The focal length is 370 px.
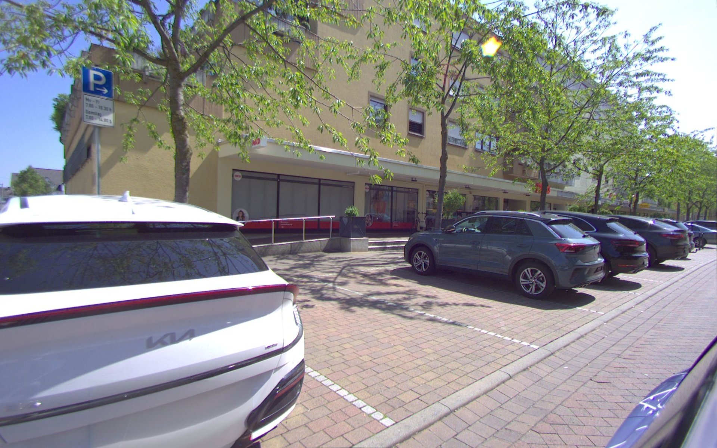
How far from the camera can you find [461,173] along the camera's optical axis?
18.4 m

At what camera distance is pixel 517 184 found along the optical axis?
2216 cm

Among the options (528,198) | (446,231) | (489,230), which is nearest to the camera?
(489,230)

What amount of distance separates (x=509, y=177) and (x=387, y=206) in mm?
11367

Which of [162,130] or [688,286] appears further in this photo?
[162,130]

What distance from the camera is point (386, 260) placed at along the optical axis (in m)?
10.6

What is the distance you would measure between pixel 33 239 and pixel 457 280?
751cm

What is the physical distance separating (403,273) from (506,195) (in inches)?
768

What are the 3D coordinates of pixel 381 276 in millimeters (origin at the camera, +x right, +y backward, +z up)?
(609, -8222, -1222)

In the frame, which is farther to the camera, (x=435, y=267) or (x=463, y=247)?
(x=435, y=267)

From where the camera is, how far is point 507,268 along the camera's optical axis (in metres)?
7.20

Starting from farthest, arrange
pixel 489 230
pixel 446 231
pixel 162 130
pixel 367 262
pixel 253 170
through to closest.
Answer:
pixel 253 170 → pixel 162 130 → pixel 367 262 → pixel 446 231 → pixel 489 230

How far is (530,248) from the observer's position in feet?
22.5

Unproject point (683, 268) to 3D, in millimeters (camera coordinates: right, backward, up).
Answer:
(10173, -11423, -1449)

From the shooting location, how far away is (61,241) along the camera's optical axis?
1781 mm

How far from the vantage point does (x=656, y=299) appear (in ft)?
23.7

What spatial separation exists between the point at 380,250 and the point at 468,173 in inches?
322

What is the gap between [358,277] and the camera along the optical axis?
8051 millimetres

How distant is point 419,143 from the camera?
19.5 metres

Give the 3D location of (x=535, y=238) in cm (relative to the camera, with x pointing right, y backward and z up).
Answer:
(337, -686, -34)

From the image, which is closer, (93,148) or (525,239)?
(525,239)

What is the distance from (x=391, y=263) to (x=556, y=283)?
14.3 feet

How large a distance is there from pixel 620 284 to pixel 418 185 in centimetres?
1187
